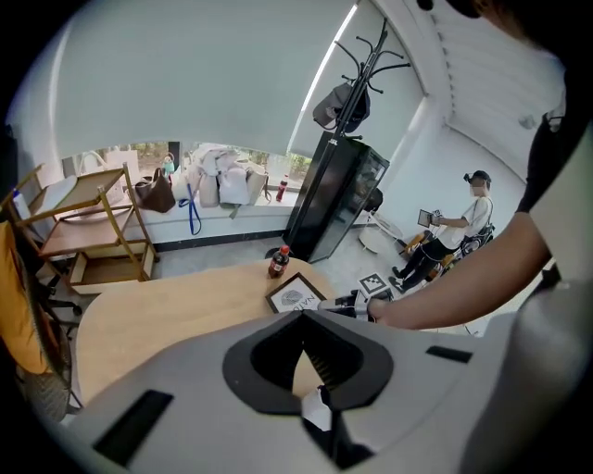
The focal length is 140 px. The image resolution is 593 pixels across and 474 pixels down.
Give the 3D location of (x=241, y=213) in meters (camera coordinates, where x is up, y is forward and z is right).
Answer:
(0.195, 1.017, -0.447)

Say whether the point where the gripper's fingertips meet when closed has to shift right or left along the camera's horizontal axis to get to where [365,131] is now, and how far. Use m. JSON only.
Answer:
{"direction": "right", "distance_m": 0.708}

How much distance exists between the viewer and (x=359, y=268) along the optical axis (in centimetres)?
159.1

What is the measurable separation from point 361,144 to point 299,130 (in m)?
0.572

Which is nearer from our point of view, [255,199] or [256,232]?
[255,199]

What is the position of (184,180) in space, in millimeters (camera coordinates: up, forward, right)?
(372, 700, -725)

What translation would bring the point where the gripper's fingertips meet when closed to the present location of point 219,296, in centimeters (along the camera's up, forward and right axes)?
(-14.1, 30.2, -27.8)

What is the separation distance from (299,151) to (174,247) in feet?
4.279

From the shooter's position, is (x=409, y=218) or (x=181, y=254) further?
(x=409, y=218)

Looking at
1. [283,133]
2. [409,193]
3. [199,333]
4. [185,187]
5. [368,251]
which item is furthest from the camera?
[409,193]

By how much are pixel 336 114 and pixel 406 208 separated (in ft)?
8.727

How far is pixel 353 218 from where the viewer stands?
117.9cm

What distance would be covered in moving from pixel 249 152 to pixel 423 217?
2.178 metres

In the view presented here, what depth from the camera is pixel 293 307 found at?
427mm

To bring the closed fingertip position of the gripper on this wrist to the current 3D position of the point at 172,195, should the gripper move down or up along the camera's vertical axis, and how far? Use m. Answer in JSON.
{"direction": "up", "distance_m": 0.320}

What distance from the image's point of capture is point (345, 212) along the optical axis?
3.321ft

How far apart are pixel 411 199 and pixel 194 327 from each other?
10.923ft

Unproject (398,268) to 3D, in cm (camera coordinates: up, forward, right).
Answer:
(-46.7, 193.7, 157.8)

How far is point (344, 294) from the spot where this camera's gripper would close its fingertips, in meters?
1.273

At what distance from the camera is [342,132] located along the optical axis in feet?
2.025

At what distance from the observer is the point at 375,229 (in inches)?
73.93

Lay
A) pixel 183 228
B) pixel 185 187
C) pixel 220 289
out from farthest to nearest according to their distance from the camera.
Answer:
pixel 183 228 → pixel 185 187 → pixel 220 289

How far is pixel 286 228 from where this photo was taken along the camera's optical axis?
1403 mm

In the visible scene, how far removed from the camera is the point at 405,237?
2.514 meters

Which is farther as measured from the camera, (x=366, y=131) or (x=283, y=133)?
(x=366, y=131)

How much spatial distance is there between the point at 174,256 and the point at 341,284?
57.65 inches

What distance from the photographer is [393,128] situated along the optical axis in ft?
4.471
